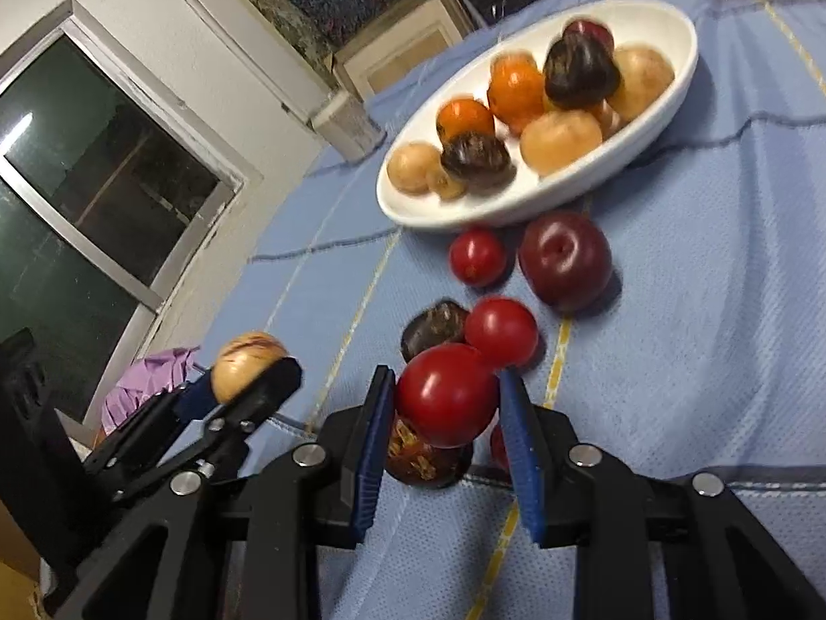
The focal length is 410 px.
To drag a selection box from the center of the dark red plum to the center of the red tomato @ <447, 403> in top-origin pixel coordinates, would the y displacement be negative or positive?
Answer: positive
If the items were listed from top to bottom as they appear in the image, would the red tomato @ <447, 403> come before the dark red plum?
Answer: no
